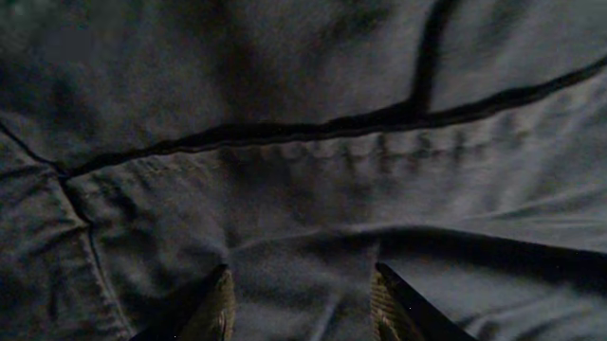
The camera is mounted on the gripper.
Is the surface at (347, 279) located more distant from the camera compared to the surface at (198, 116)? Return a boolean.
true
Tell me the distance between the camera and the surface at (554, 234). (Unit: inches)
approximately 5.1 inches
How far from the camera would you say the surface at (165, 179) is in inches?
approximately 4.7 inches
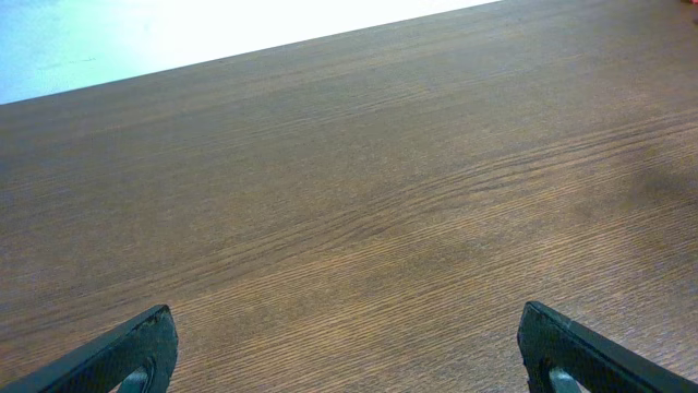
Is the surface at (416, 289) located more distant from the camera compared to the surface at (229, 56)? Return a boolean.
false
Tell me the distance between the camera and the surface at (303, 226). (Unit: inches)
approximately 11.9 inches
How far from the camera would you say the surface at (675, 342) is in inches?
approximately 8.4 inches
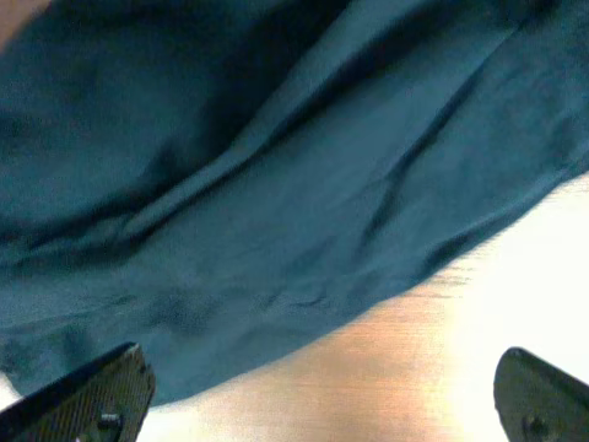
Is the surface at (87, 32) located more distant from the camera compared to the surface at (37, 332)? Return a boolean.
false
Tell me the distance between the camera and the surface at (546, 42). (Unit: inches)
approximately 7.7 inches
How far from the camera would you say the surface at (426, 378) is in inches?
approximately 10.7 inches
